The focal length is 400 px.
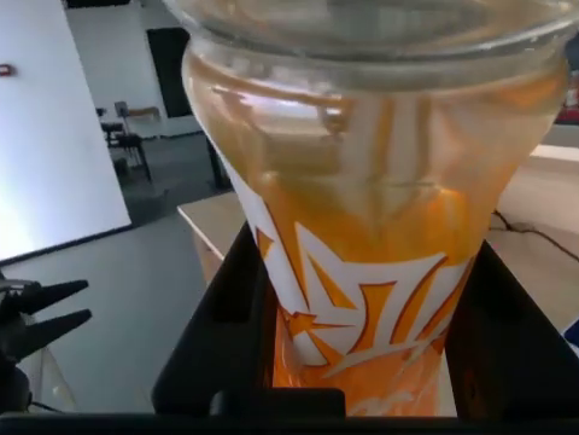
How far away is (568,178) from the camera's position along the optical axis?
0.622m

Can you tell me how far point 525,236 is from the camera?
64.5 centimetres

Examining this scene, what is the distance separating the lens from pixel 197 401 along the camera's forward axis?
67 millimetres

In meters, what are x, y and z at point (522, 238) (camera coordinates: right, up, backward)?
(0.396, -0.036, -0.637)

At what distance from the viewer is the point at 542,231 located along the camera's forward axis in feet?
2.129

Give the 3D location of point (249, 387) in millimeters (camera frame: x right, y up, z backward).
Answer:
(-7, -29, -68)

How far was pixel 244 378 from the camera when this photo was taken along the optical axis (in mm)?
69

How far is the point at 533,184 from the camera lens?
2.252ft

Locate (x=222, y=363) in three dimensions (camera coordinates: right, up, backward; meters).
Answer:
(-0.012, -0.026, -0.072)

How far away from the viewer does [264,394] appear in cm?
6.5

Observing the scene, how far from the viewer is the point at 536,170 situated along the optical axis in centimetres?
67.4

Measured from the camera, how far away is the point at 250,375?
0.070 m

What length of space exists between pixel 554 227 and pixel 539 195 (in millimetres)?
67
